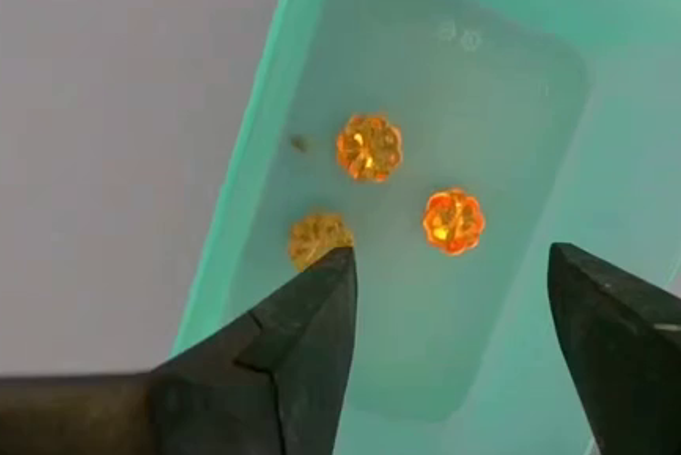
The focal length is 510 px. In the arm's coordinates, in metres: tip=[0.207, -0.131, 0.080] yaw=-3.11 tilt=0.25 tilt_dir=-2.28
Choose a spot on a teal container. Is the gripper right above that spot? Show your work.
Teal container: pixel (559, 74)
Going straight down, the gripper lands at: (392, 202)
Error right in the picture: about 0.064 m
Error up in the picture: about 0.047 m
Picture right, in the arm's axes = (cos(yaw), sin(yaw)) = (cos(-3.11), sin(-3.11)) = (-1.000, -0.032)
Picture up, in the arm's axes = (-sin(yaw), cos(yaw)) = (0.032, -1.000)
Move = error right * picture right + error up * picture up = 0.064 * (-1.000, -0.032) + 0.047 * (0.032, -1.000) = (-0.062, -0.049) m
Goal = tip + move = (0.207, -0.131) + (-0.062, -0.049) = (0.145, -0.180) m
Distance to move = sqrt((-0.062)^2 + (-0.049)^2) = 0.079 m
Lined up (within 0.02 m)? 0.079 >= 0.02, so no
